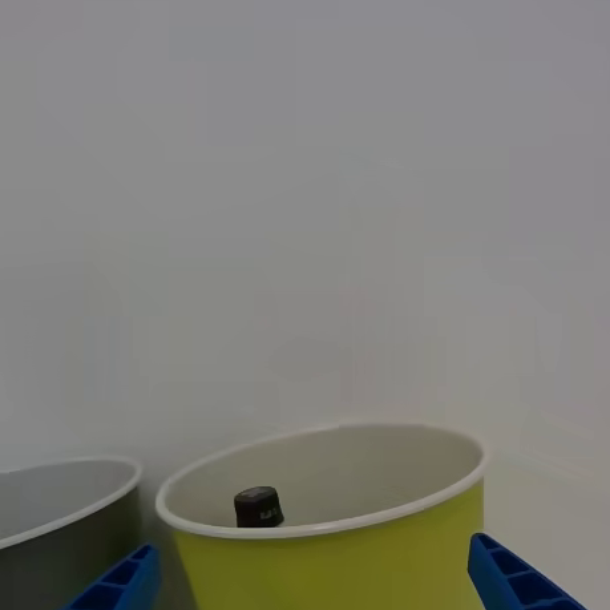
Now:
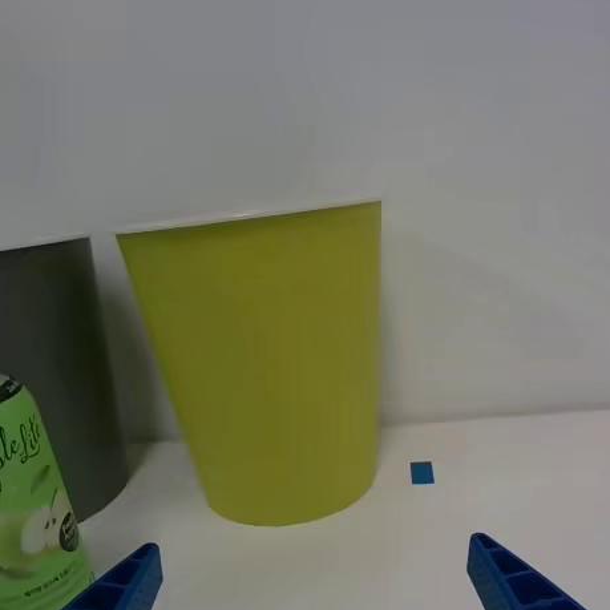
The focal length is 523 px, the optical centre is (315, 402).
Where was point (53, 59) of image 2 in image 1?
[108, 291]
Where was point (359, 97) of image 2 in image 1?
[436, 317]
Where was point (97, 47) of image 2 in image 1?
[153, 278]
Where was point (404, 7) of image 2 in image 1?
[484, 228]
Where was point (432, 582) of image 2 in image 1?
out of view
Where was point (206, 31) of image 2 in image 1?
[267, 259]
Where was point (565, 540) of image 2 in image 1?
out of view
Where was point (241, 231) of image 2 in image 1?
[318, 547]
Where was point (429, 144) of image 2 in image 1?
[519, 361]
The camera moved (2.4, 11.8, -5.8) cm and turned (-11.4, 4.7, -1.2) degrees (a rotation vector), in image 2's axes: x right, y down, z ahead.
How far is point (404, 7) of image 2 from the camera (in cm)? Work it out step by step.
Same point in image 1: (484, 228)
Lens distortion: too large to triangulate
Depth by eye ≈ 40.9 cm
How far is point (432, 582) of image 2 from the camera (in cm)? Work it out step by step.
Same point in image 1: out of view, so can't triangulate
Depth by eye ≈ 33.5 cm
